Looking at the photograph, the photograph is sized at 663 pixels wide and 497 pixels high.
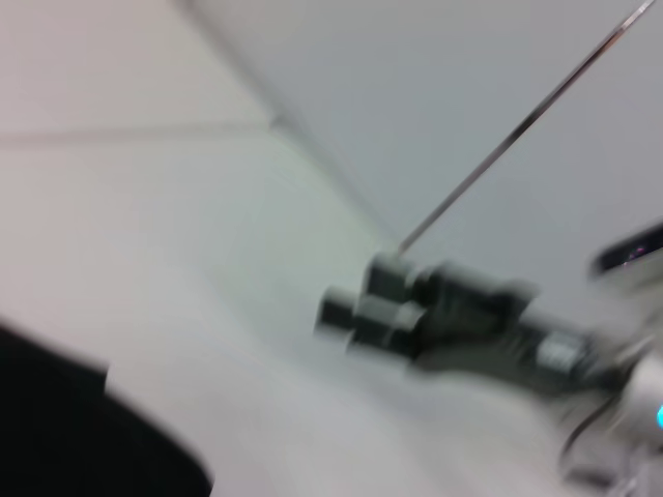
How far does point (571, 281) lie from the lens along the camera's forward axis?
67.8 centimetres

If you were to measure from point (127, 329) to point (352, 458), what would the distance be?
17.9 cm

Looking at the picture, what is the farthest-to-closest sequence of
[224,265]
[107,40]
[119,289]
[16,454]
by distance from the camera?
1. [107,40]
2. [224,265]
3. [119,289]
4. [16,454]

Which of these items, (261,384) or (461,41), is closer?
(261,384)

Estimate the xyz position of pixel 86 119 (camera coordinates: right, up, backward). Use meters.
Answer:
(-0.188, 0.105, -0.504)

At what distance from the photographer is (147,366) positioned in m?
0.371

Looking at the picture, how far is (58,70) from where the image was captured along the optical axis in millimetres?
523

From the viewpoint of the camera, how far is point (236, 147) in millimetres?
656

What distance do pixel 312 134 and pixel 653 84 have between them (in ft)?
1.160

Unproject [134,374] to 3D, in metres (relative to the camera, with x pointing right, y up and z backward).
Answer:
(-0.108, -0.069, -0.360)

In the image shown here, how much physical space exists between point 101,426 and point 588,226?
52.6cm

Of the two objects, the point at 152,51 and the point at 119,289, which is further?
the point at 152,51

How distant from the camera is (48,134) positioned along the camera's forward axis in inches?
18.09

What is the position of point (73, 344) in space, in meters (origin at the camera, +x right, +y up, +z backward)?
(-0.136, -0.050, -0.345)

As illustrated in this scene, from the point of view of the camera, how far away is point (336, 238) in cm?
67.1

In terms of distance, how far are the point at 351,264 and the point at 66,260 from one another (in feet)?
1.062

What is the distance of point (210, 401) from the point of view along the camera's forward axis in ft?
1.272

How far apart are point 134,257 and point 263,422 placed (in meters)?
0.142

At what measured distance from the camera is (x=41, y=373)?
0.316m

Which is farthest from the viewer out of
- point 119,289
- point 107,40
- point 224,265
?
point 107,40

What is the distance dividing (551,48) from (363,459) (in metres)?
0.433

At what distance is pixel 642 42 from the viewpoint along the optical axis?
59.3 centimetres

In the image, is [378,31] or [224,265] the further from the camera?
[378,31]
